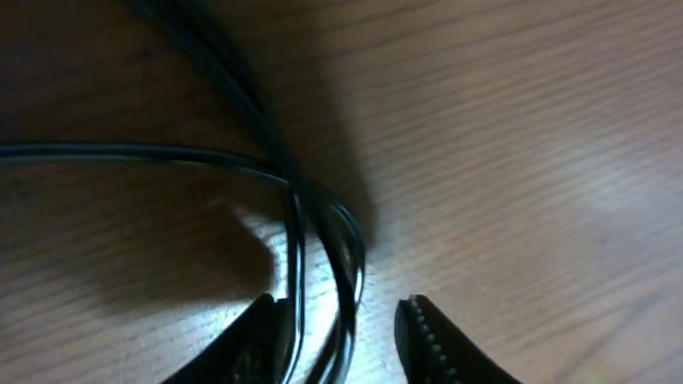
### Along the optical axis, what's the offset from the point at x=180, y=104 to the point at x=355, y=277? (in centimetres) Round it.
3

### Along the optical axis, what's the offset from the point at x=394, y=44 to the point at x=652, y=108? (in centimetres) Round it.
4

### Along the optical axis, what's the offset from the point at x=116, y=52 to the point at x=376, y=294? (in centimetres) Round it.
5

### Tell me the distance from the viewpoint to the point at x=106, y=125. (in centimetres) Round it.
7

### How far are the point at x=106, y=125 and the point at x=652, y=108 from each other? (in centimetres) Round it.
18

